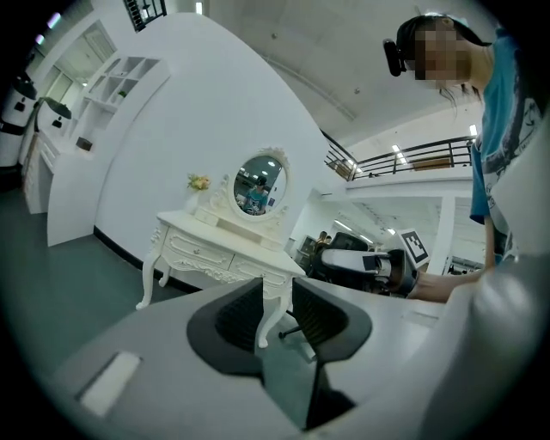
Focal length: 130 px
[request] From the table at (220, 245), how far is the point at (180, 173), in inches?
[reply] 28.9 inches
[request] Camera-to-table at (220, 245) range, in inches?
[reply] 26.1 inches
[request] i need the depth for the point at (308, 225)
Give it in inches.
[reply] 164.1 inches
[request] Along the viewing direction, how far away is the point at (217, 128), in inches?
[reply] 36.7 inches
